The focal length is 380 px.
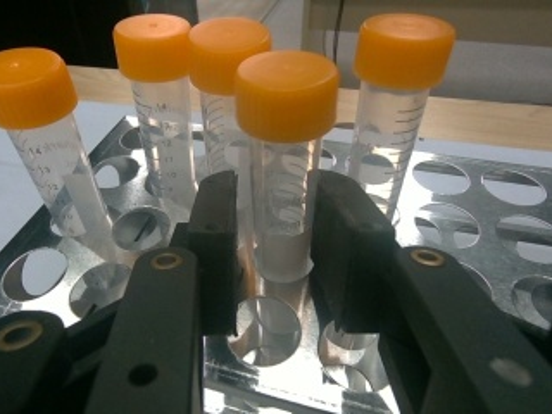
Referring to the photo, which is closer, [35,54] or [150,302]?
[150,302]

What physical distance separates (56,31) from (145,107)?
1360mm

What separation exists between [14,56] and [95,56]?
1386 millimetres

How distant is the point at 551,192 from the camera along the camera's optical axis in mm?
130

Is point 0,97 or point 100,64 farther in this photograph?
point 100,64

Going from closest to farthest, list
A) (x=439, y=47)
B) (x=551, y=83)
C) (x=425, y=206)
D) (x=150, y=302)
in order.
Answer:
(x=150, y=302)
(x=439, y=47)
(x=425, y=206)
(x=551, y=83)

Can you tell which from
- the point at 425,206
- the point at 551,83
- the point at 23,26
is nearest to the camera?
the point at 425,206

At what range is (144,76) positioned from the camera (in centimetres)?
9.6

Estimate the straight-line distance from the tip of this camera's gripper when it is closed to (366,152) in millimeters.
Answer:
34

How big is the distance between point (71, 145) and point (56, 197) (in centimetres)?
1.8

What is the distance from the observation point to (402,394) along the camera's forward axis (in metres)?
0.070

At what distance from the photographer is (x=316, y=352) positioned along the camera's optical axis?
0.085 meters

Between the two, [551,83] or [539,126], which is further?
[551,83]

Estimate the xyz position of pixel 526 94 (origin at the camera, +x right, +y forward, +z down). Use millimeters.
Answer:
(1080, 1695, -489)

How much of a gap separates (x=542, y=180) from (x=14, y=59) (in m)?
0.163

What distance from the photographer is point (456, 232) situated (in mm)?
117

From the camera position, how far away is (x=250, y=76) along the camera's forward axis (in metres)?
0.062

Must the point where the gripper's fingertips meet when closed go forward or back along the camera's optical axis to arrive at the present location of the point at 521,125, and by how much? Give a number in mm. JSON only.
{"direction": "forward", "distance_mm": 211}

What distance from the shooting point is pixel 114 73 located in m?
0.405

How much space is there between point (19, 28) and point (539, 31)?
63.93 inches

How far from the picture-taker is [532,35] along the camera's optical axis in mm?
1200

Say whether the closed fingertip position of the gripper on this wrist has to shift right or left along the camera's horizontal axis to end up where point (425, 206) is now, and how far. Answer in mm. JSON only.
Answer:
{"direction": "right", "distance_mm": 48}

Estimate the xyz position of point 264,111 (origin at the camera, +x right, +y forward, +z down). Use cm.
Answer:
(-0.2, 6.1, -1.6)

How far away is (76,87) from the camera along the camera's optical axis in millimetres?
383

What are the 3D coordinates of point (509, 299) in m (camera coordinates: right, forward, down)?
(0.060, 0.100, 0.024)

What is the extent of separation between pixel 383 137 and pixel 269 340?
0.058 metres

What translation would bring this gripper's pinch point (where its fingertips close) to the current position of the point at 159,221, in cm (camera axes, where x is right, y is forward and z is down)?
(-3.8, 0.7, -0.2)
